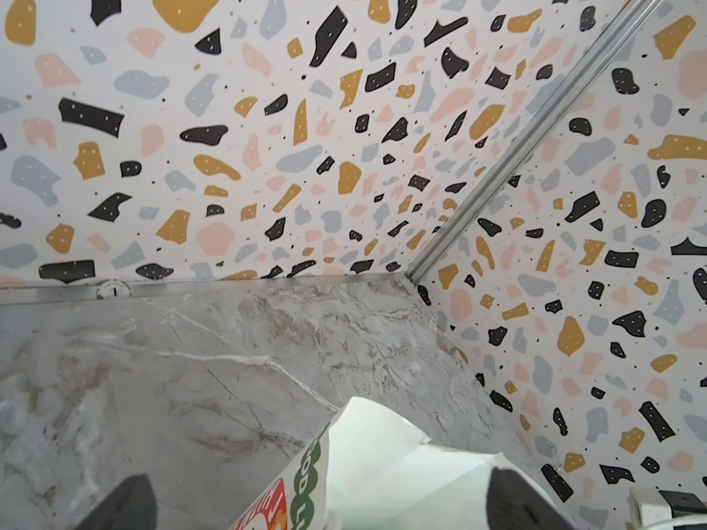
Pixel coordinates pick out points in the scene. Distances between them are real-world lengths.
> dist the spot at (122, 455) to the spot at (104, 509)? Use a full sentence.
The Euclidean distance from the spot at (122, 455) to the spot at (104, 509) measures 37cm.
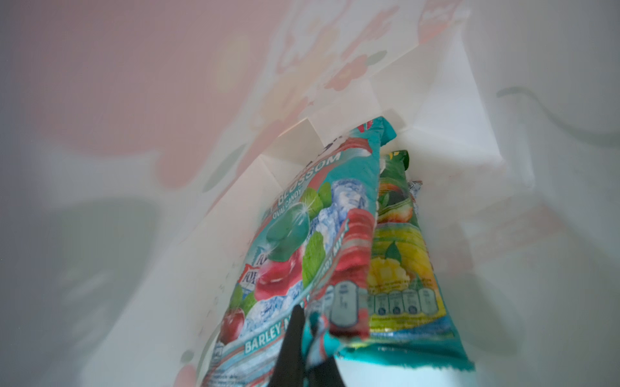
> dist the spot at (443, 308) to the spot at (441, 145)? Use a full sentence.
The Euclidean distance from the spot at (443, 308) to the spot at (441, 145) measures 15cm.
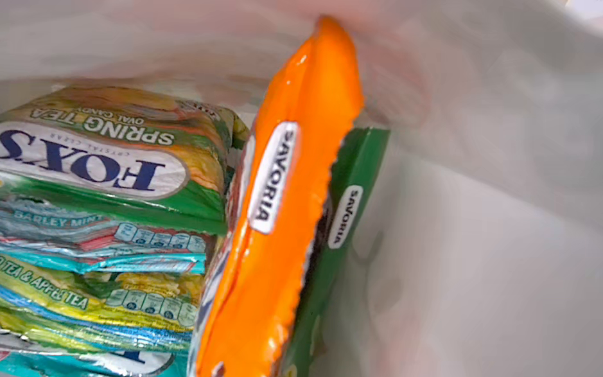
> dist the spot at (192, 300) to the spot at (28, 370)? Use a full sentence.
The Euclidean distance from the spot at (192, 300) to the spot at (28, 370) measures 8cm.
